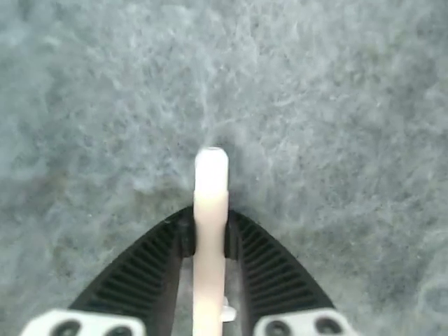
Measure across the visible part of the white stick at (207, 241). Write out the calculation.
True size ≈ 1.0 cm
Edge pixels: (196, 241), (223, 241)
Size in the image = 223 − 196 = 27 px
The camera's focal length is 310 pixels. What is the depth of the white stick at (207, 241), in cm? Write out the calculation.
Distance = focal length × true size ÷ size in the image = 310 × 1.0 ÷ 27 = 11.5 cm
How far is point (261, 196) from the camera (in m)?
0.13
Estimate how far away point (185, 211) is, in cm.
12.4
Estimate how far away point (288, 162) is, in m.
0.12
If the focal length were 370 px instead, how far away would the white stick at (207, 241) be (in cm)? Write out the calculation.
Distance = focal length × true size ÷ size in the image = 370 × 1.0 ÷ 27 = 13.7 cm
